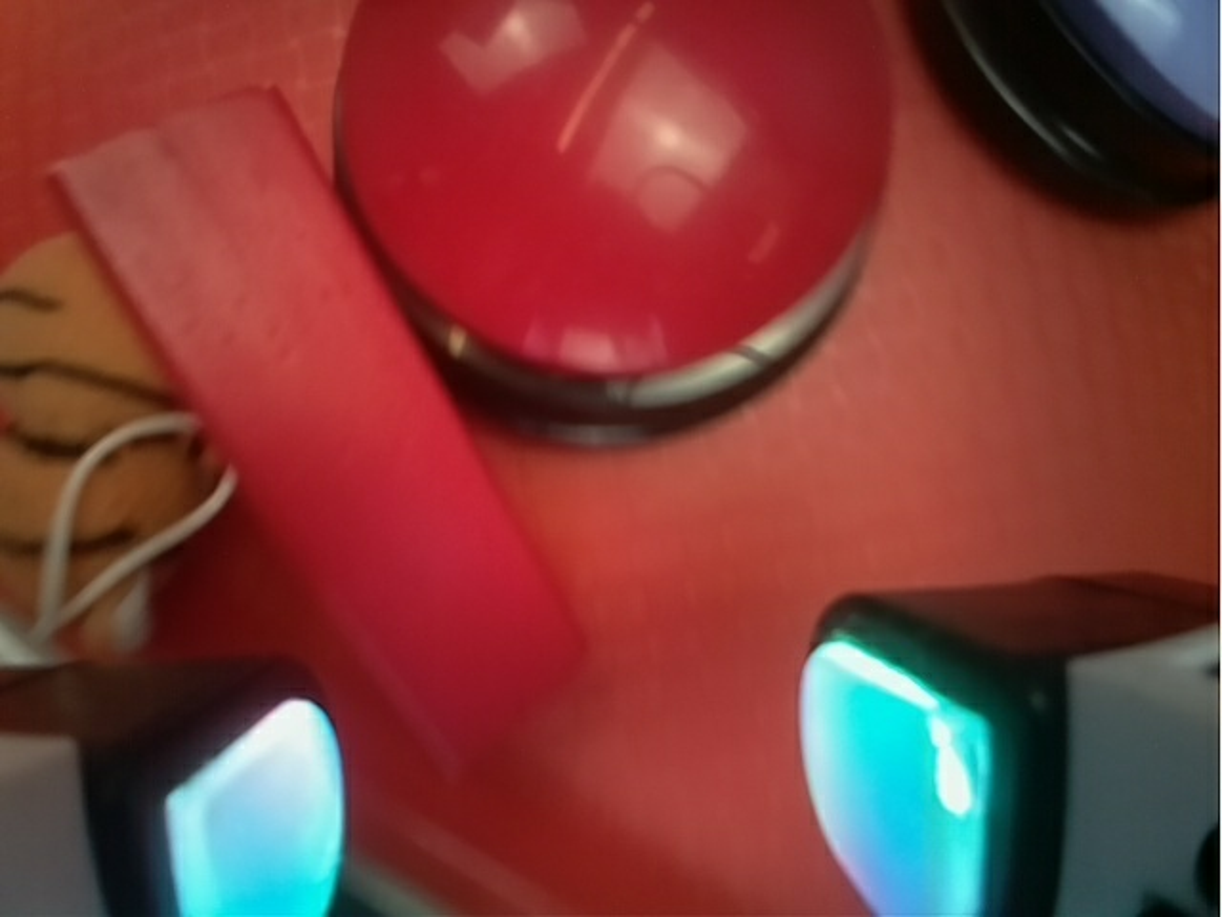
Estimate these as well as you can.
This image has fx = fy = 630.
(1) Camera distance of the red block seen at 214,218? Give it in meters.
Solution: 0.073 meters
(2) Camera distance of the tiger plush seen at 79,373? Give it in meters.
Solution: 0.078 meters
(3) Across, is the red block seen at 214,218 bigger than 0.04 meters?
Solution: no
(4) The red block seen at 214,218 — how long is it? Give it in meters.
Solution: 0.091 meters
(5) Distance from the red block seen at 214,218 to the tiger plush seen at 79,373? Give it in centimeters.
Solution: 2.8 centimeters
